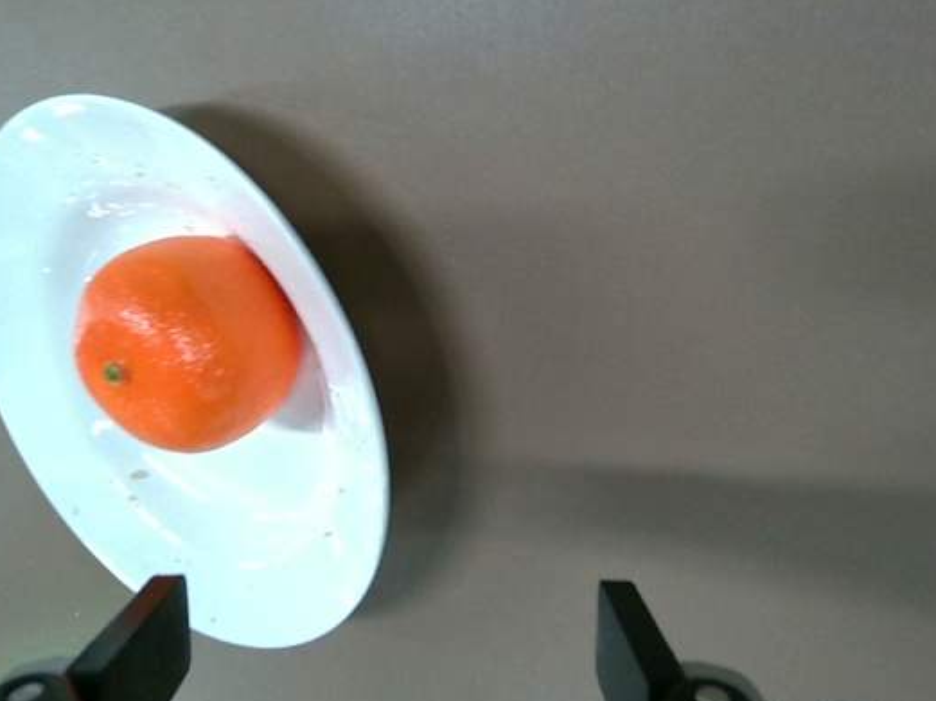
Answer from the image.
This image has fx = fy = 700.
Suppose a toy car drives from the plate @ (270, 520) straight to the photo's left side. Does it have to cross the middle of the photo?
no
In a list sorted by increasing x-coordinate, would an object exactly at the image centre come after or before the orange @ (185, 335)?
after
